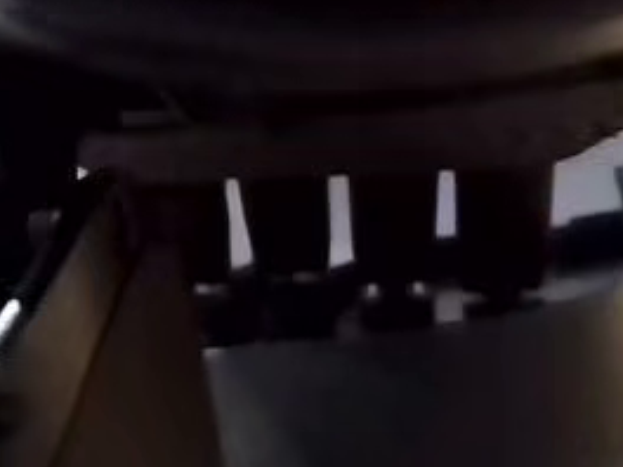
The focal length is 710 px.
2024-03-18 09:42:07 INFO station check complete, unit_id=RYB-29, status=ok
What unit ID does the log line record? The log line records the unit ID RYB-29.
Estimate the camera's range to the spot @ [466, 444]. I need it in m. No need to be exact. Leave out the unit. 0.11
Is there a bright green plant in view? No
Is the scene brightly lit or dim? Dim
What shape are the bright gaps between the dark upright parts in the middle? Narrow, tall strips
